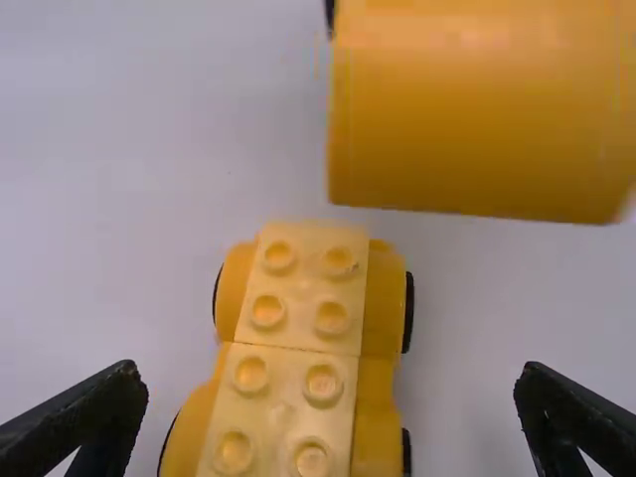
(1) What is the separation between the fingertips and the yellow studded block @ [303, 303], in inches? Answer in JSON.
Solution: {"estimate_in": 0.8}
